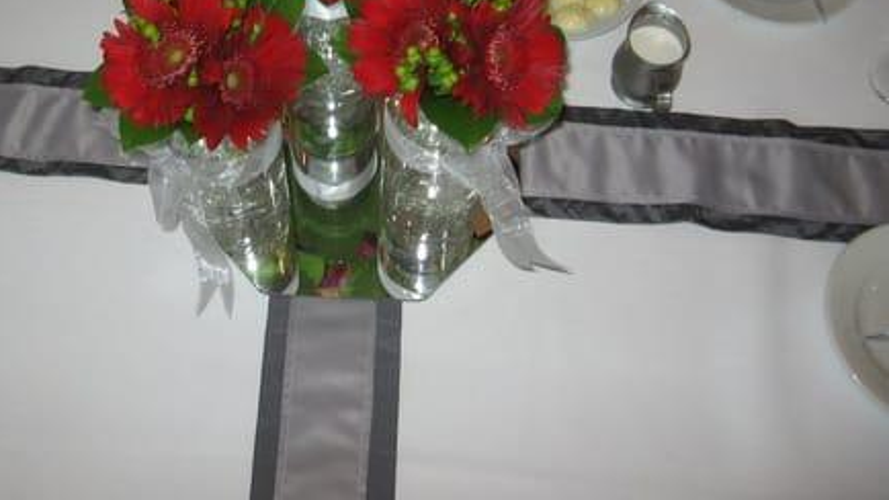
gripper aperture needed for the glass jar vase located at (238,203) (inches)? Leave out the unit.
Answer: 4.0
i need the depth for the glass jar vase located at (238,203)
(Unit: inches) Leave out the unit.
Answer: 40.2
